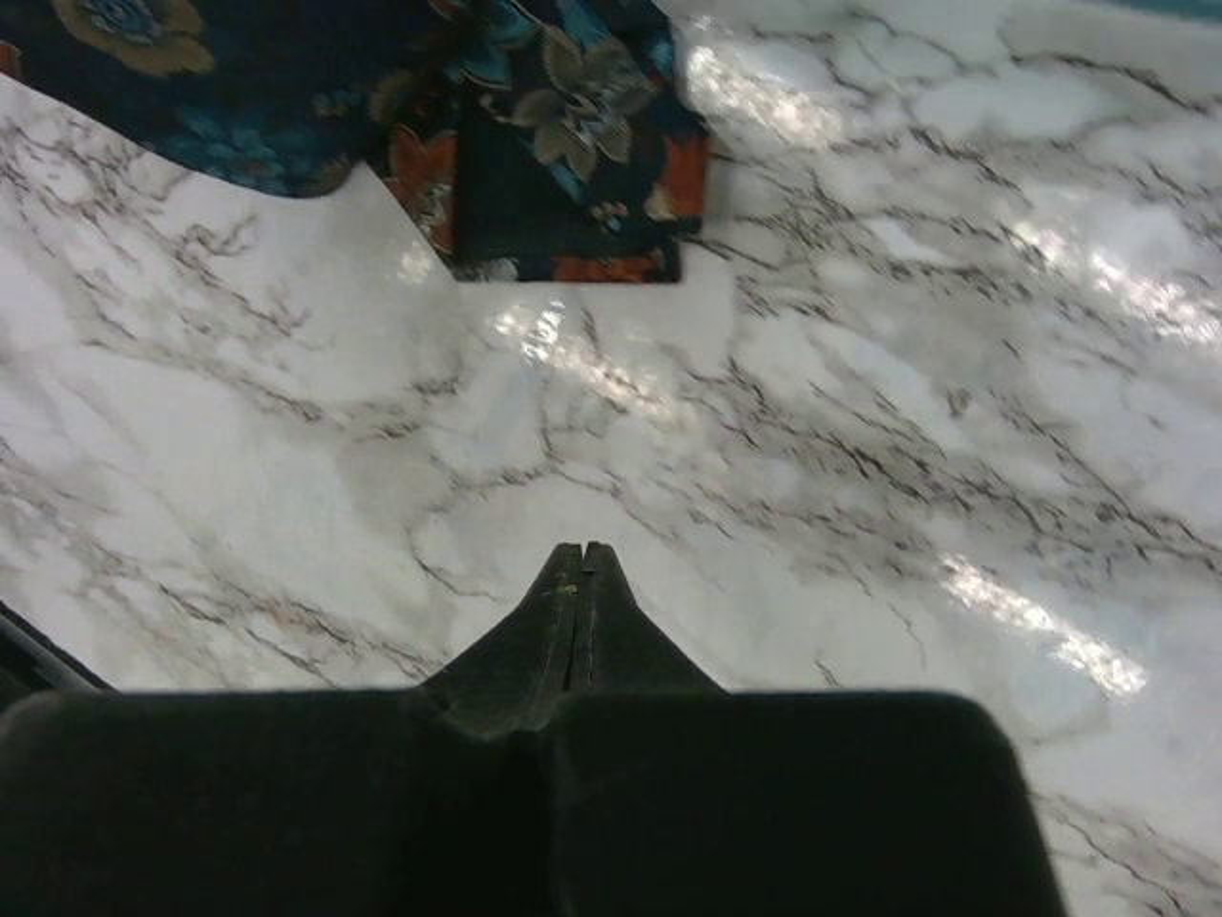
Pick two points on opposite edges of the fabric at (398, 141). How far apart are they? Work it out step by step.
Physical size ≈ 12.0 cm
Edge pixels: (138, 141), (707, 141)
Size in pixels = 707 − 138 = 569 px
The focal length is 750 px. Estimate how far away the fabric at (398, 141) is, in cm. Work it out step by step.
Depth = focal length × physical size ÷ size in pixels = 750 × 12.0 ÷ 569 = 15.8 cm
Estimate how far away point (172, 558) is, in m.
0.28
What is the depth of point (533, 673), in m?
0.09
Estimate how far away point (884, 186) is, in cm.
16.5
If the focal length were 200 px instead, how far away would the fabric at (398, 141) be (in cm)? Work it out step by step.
Depth = focal length × physical size ÷ size in pixels = 200 × 12.0 ÷ 569 = 4.2 cm
